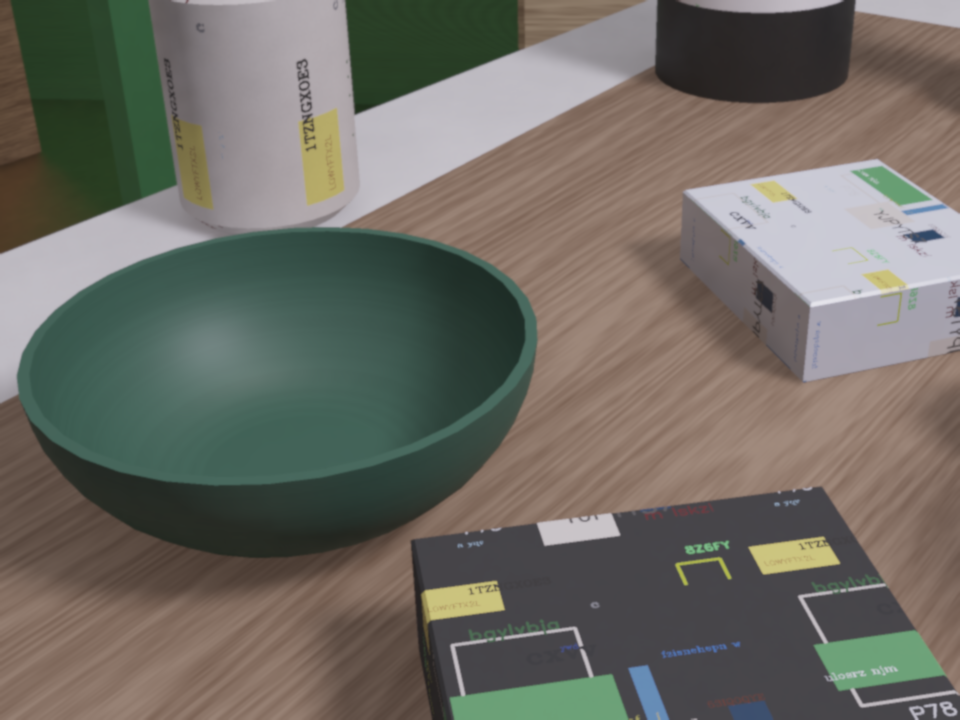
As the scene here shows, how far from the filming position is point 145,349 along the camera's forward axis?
0.39 metres

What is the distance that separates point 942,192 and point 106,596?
341mm

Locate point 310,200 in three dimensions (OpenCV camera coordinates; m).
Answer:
(-0.061, -0.057, 0.496)

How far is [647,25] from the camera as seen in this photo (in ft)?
2.32

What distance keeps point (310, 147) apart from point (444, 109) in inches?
5.34

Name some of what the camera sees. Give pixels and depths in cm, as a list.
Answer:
- box [831, 265]: 40.9 cm

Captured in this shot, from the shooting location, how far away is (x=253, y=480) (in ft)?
0.96

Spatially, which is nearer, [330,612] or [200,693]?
[200,693]

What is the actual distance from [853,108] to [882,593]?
364 millimetres

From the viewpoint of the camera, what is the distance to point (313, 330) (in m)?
0.41

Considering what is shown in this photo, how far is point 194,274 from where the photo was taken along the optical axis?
0.40m

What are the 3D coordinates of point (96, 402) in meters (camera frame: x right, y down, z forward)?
(-0.102, 0.011, 0.367)

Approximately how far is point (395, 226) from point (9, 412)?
16.1 centimetres

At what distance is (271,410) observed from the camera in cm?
39.2

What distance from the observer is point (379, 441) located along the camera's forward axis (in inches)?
14.85

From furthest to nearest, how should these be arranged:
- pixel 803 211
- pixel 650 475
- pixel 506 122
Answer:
pixel 506 122, pixel 803 211, pixel 650 475

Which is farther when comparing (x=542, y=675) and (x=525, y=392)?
(x=525, y=392)

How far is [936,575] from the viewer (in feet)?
1.07
